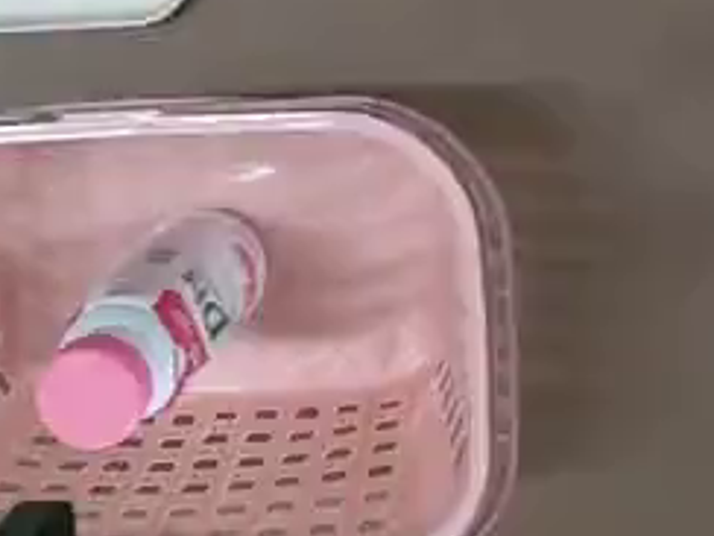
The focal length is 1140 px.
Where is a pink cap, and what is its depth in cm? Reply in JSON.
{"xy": [95, 388], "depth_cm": 41.5}
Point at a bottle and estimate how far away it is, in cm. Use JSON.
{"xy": [153, 326], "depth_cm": 44.5}
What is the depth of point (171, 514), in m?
0.51
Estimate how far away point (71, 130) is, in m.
0.44
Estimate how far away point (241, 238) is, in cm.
57.5
